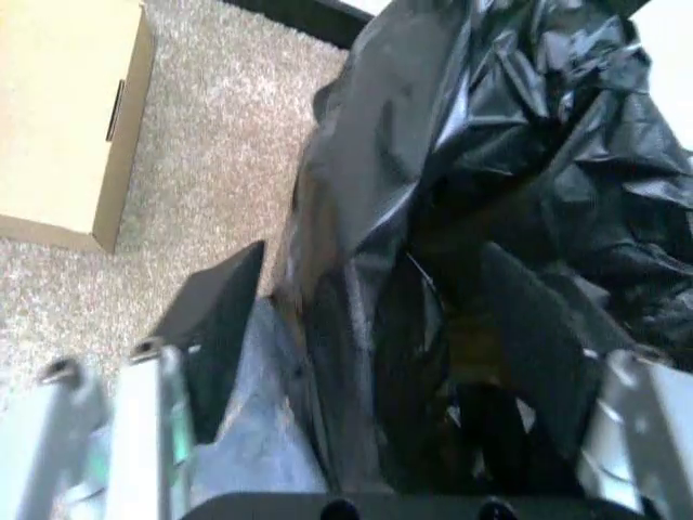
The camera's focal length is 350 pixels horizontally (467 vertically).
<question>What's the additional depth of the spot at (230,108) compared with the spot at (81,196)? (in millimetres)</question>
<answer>117</answer>
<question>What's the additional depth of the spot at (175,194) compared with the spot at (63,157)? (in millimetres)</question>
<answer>81</answer>
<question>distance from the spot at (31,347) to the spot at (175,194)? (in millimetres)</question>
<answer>161</answer>
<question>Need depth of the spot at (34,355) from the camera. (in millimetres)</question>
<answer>306</answer>
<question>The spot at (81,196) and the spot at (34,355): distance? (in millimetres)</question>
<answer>118</answer>
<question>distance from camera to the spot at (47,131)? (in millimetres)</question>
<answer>288</answer>
